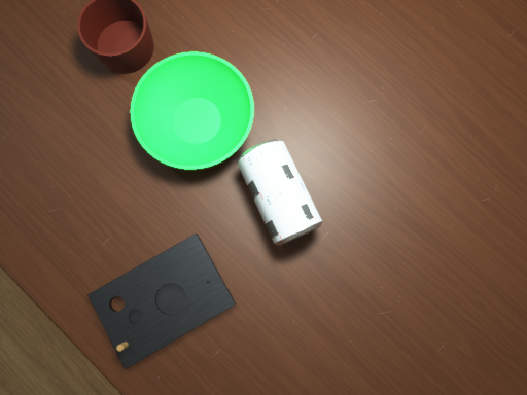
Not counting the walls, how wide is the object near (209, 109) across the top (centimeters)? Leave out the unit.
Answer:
15.0
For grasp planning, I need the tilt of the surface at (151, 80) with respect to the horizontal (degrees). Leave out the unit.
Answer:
57
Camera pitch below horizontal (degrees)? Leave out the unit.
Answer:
80
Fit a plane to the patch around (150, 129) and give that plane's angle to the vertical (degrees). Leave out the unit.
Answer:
46
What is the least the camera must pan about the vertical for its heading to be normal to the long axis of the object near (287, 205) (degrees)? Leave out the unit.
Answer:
65
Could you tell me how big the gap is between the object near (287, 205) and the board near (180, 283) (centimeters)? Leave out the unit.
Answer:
8.2
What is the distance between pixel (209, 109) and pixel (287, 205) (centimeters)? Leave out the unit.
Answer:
18.8
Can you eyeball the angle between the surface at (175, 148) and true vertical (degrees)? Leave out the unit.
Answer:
51
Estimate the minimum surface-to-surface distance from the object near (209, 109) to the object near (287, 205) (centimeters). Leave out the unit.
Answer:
0.8
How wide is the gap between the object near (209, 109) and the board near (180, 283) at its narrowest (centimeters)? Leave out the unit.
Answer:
8.4
